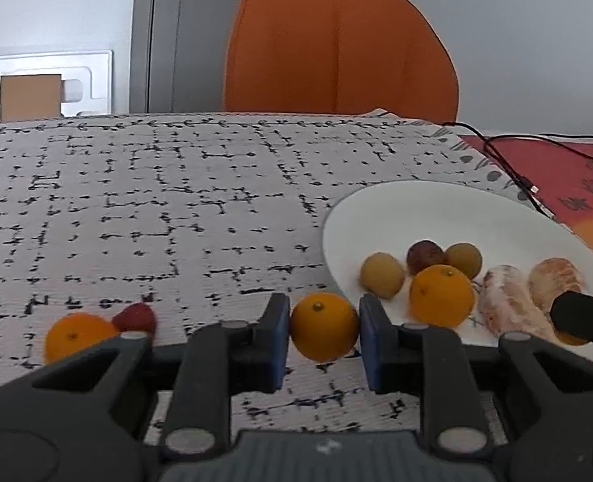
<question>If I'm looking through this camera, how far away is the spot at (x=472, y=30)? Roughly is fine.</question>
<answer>I'd say 112 cm.</answer>
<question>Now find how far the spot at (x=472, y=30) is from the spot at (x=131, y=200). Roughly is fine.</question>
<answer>Looks like 114 cm.</answer>
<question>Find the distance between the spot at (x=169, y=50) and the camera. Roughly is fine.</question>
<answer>Its depth is about 152 cm.</answer>
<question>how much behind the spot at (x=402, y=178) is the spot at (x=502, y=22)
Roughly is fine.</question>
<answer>By about 59 cm.</answer>
